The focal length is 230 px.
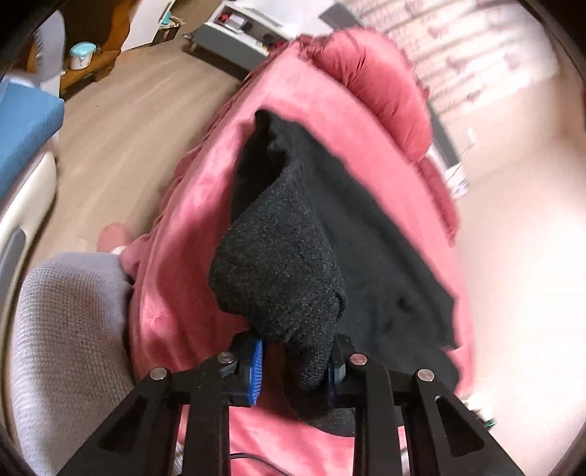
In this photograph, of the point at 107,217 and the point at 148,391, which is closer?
the point at 148,391

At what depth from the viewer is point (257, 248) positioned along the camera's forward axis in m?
0.098

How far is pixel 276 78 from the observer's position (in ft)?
1.304

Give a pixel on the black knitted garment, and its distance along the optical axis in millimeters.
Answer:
[289,256], 99 millimeters

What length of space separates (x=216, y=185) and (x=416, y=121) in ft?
3.732

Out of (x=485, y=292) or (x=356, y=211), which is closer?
(x=356, y=211)

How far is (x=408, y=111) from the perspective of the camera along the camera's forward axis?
2.680ft

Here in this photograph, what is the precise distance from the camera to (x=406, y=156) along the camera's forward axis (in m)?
1.003

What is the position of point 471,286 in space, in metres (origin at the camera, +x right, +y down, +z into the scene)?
(1.884, 0.330, 1.806)

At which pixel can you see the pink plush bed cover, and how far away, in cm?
[176, 293], 15.5 cm

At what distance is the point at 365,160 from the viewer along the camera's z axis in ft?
1.596

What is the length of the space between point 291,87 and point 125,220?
550 millimetres

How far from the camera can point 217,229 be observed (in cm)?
18.9

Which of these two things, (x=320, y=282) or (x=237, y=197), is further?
(x=237, y=197)

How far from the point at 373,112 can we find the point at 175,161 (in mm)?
858

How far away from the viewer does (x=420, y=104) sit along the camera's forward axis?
854 mm

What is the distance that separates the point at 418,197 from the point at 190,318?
36.71 inches

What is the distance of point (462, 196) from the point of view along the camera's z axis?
2204mm

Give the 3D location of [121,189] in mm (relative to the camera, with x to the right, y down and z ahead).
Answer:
(-506, -194, 515)
